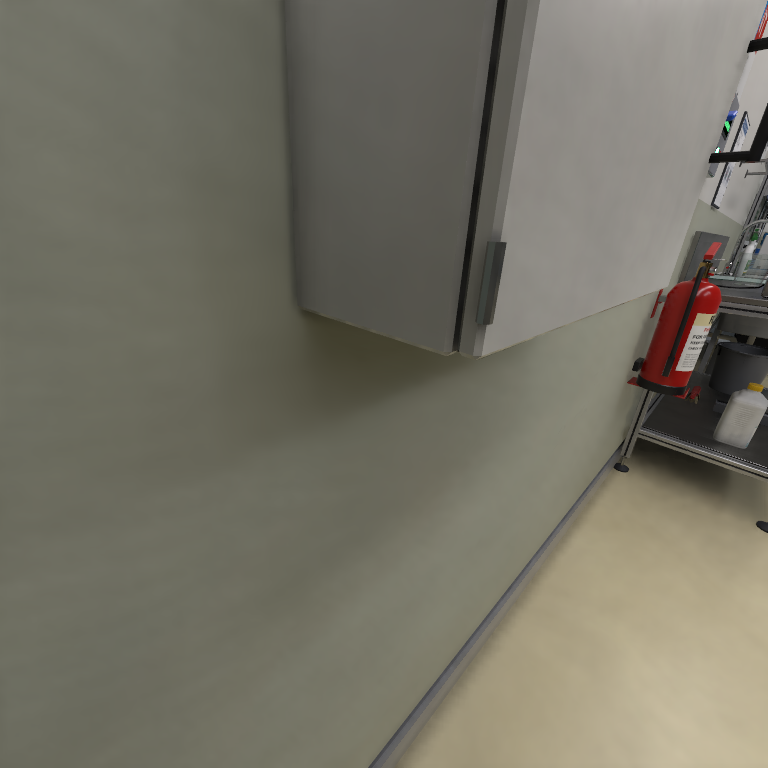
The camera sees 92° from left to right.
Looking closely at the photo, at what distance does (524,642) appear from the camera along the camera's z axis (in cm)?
104.0

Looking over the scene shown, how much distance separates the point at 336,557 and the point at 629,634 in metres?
1.147

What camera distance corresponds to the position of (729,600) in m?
1.196

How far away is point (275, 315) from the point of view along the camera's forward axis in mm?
267

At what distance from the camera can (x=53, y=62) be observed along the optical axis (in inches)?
6.14

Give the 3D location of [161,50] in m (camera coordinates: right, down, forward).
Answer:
(-0.108, -0.162, 0.179)

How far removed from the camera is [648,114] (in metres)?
0.238

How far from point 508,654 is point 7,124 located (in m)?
1.303

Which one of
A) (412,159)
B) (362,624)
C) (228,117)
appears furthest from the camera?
(362,624)

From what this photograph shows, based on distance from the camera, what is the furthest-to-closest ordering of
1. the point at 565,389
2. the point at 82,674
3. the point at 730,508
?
the point at 730,508 → the point at 565,389 → the point at 82,674

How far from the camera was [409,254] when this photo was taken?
189 millimetres

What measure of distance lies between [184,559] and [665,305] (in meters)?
1.560

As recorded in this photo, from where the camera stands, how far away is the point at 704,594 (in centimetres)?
121.1

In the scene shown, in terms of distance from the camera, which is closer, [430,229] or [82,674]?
[430,229]

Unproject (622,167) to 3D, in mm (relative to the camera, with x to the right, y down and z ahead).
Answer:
(152, -138, 234)

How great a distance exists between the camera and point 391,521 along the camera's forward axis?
0.479m

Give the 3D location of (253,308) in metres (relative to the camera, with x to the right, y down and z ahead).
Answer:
(-0.090, -0.052, 0.254)

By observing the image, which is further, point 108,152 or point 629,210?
point 629,210

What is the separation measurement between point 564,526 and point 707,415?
119.7 centimetres

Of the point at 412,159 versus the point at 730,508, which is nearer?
the point at 412,159

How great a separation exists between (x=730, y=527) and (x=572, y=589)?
85.7 cm

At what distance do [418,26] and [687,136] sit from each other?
0.309 meters

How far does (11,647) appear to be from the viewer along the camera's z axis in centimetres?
21.4
